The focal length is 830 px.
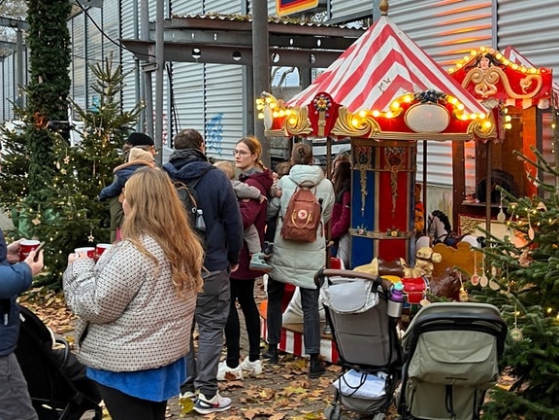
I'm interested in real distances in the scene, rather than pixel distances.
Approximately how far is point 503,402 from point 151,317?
2393 millimetres

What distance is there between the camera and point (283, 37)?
49.9ft

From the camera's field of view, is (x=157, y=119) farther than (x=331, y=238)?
Yes

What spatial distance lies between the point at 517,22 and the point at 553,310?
29.9 ft

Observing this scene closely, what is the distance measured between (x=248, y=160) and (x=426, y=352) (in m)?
2.75

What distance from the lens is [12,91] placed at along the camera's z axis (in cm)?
6293

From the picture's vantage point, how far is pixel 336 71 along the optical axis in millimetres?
8847

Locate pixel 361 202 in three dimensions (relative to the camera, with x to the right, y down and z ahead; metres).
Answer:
(0.91, -0.08, 9.21)

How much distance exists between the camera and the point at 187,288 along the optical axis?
4.08m

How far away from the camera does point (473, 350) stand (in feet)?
15.7

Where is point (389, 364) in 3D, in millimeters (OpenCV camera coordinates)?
(764, 1068, 5756)

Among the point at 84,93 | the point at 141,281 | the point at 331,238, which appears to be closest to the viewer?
the point at 141,281

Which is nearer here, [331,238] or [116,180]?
[116,180]

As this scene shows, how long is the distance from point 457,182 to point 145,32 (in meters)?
6.11

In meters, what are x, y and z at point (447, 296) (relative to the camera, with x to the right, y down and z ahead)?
(1.58, 0.81, 7.81)

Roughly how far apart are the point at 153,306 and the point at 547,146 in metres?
8.51

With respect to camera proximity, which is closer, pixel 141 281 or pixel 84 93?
pixel 141 281

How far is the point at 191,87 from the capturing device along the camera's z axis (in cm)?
2631

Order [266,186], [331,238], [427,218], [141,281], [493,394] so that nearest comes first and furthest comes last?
[141,281], [493,394], [266,186], [331,238], [427,218]

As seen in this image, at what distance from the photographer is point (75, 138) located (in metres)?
22.3

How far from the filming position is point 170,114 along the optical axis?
53.3ft

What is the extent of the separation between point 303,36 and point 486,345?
444 inches

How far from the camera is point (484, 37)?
45.8 ft
